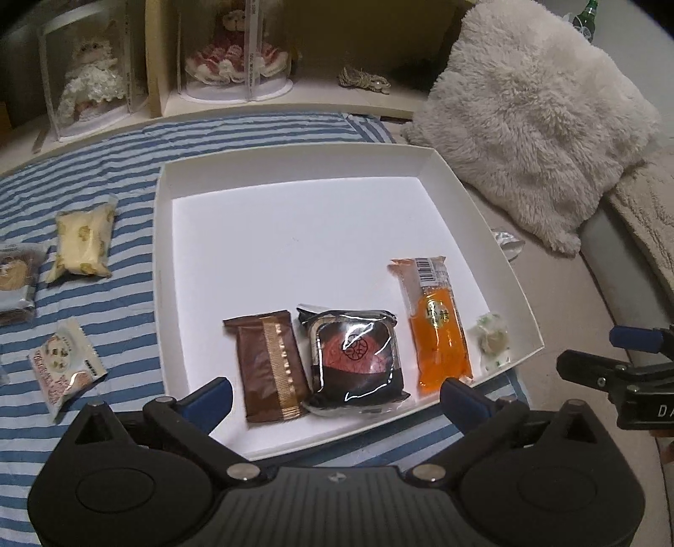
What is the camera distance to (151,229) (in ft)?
0.899

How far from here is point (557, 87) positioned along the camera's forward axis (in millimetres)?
270

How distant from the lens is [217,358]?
23.8 cm

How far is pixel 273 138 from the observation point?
374mm

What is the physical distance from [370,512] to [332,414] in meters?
0.187

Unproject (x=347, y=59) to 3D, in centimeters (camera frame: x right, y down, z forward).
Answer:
(2.5, -58.0, 57.0)

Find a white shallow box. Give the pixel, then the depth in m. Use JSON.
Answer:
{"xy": [169, 236], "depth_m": 0.261}

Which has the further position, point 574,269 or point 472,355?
point 574,269

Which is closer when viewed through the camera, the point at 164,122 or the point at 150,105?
the point at 150,105

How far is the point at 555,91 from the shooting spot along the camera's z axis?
27.4 cm

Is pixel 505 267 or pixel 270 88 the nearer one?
pixel 505 267

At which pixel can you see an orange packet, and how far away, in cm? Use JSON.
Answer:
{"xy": [438, 324], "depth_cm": 26.5}

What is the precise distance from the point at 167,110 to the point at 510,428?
536 mm

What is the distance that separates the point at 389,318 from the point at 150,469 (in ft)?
0.728

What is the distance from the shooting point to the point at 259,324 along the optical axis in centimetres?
24.5

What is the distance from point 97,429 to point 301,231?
0.267 metres

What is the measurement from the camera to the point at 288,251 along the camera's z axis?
295 mm

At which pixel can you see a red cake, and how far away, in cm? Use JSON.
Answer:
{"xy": [354, 358], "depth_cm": 23.3}

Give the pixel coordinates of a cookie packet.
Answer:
[63, 366]

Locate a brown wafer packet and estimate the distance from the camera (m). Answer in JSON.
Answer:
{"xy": [270, 366], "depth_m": 0.234}

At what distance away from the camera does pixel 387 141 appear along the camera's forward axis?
42.7cm

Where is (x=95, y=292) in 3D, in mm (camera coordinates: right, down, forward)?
(-226, -13, 231)

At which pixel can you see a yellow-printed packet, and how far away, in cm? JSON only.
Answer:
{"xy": [84, 244], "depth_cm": 22.1}
